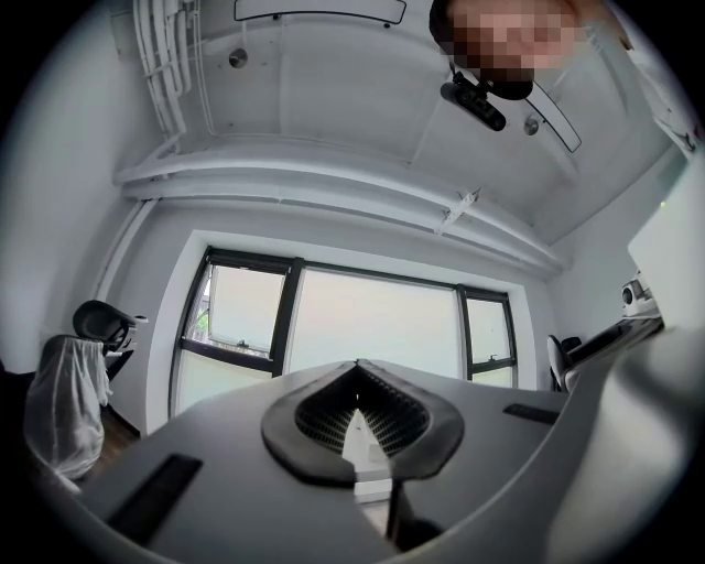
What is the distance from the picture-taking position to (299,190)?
95.6cm

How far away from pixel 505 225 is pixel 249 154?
1877 mm

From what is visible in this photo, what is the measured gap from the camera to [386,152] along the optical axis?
1.709 meters

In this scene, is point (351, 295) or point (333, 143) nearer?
point (351, 295)

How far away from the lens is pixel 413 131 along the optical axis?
144.5 centimetres

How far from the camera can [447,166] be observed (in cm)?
173.7

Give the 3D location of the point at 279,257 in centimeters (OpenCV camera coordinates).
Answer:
(-66.0, -20.7, 138.7)

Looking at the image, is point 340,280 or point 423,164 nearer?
point 340,280

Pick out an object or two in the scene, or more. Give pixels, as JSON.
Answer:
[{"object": "bagged chair", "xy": [66, 397]}, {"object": "wide window", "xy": [375, 332]}]

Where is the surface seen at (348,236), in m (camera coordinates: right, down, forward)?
(-0.042, -0.344, 1.262)

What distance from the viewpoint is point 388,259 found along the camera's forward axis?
129.3 cm

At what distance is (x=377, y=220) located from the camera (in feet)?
4.132

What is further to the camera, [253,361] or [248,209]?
[248,209]

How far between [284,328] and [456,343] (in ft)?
5.224

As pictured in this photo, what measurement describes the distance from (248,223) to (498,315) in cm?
281.1

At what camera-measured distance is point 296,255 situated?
1349mm

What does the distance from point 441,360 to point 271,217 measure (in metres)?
1.936

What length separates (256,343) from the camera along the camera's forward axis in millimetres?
1300
